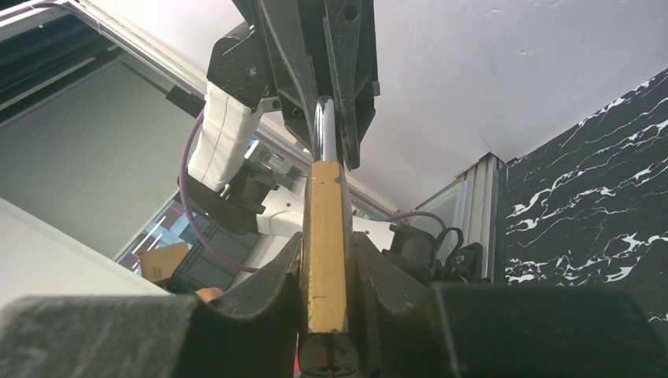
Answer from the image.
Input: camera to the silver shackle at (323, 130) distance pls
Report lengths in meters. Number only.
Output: 0.140
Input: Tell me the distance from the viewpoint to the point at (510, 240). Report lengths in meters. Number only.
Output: 0.500
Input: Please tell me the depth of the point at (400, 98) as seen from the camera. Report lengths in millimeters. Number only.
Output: 668
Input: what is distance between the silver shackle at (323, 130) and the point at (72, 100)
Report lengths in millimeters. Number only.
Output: 3263
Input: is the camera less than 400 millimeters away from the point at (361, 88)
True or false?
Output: true
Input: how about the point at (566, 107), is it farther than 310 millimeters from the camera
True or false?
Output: true
